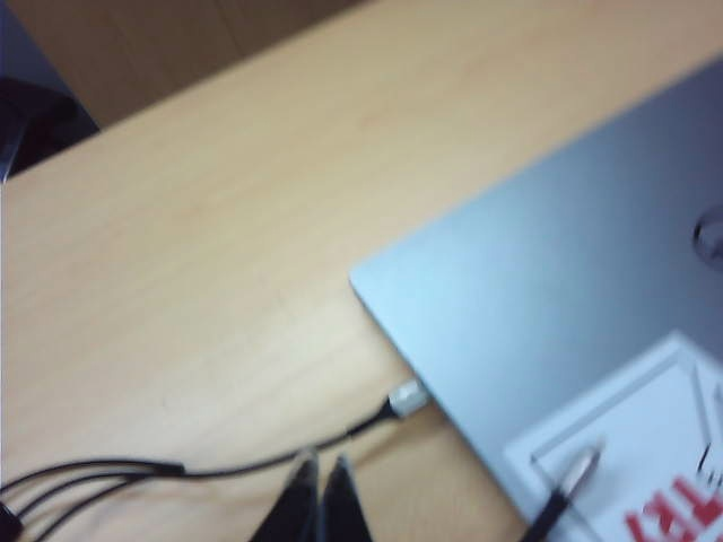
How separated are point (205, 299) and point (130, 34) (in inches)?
59.30

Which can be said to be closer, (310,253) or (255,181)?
(310,253)

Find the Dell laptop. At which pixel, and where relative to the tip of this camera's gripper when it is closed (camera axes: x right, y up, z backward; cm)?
(565, 294), offset (10.2, 2.7, -15.1)

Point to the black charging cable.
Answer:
[226, 472]

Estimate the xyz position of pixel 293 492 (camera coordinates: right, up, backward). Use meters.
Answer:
(-0.013, -0.037, -0.085)

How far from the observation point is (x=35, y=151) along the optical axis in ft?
5.06

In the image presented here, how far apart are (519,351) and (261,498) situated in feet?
0.45

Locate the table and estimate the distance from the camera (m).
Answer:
[191, 248], 0.377 m

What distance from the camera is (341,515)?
0.08 m

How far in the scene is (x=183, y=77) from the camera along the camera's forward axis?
1.66 meters

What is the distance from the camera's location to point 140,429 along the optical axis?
0.28 meters

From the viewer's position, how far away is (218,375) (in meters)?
0.29

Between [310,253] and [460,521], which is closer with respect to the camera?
[460,521]

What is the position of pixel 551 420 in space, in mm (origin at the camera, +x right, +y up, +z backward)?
(73, -60, -208)

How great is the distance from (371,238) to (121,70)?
1.56 metres

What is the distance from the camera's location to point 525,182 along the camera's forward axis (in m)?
0.30

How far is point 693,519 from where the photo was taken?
174 millimetres

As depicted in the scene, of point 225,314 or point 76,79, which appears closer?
point 225,314

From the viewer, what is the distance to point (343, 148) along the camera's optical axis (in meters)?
0.41

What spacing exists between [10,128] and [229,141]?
55.66 inches
